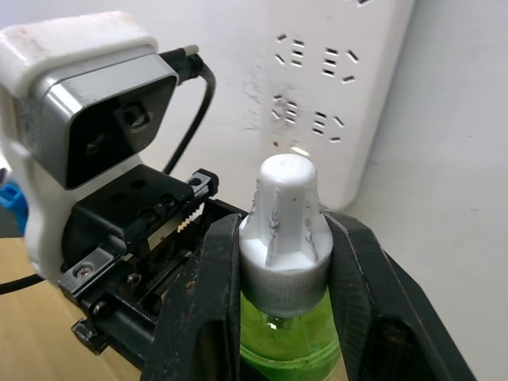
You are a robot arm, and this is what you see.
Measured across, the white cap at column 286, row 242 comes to 0.024 m.
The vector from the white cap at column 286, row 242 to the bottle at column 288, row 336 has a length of 0.037 m.
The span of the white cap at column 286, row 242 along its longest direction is 0.043 m.
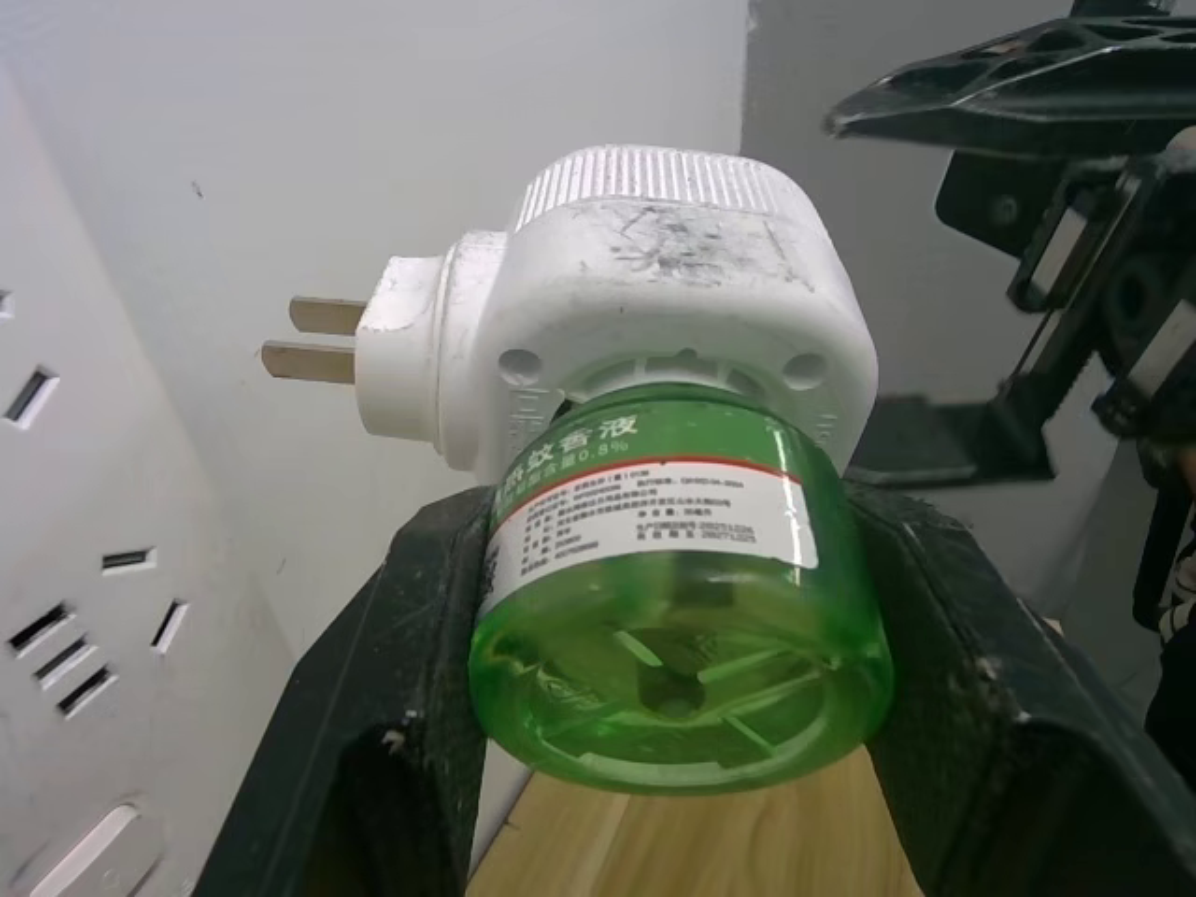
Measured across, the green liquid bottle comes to 0.037 m.
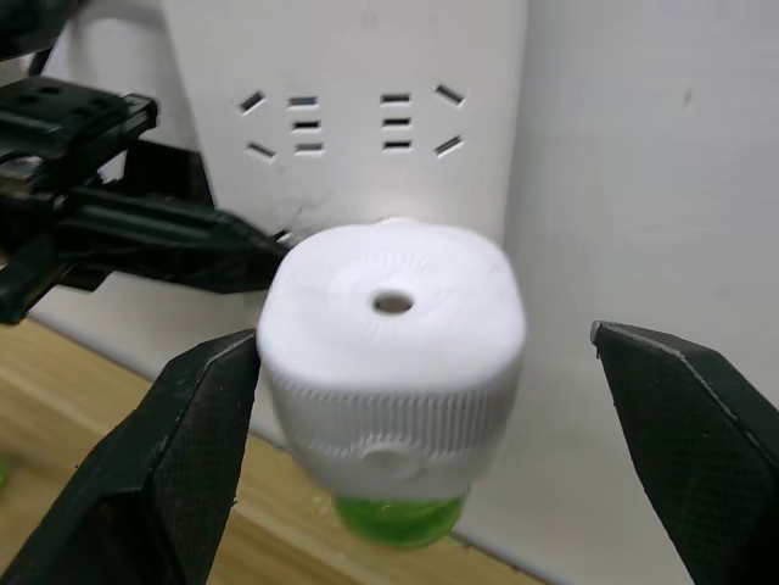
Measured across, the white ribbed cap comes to 0.049 m.
